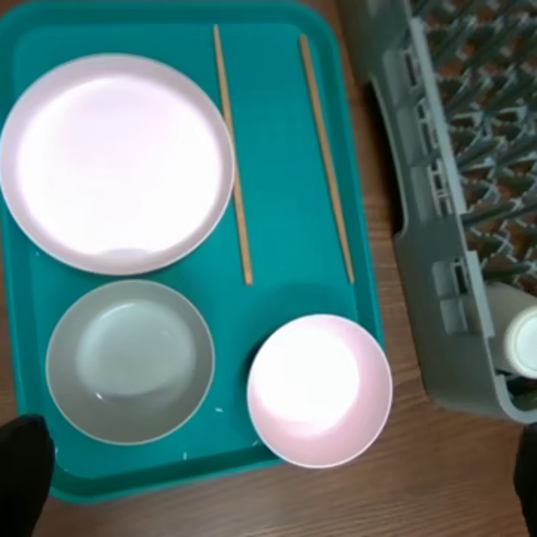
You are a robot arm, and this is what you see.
- Which of the white plate seen at x=117, y=155 or the bowl seen at x=130, y=352 is nearest the gripper's fingertips?
= bowl
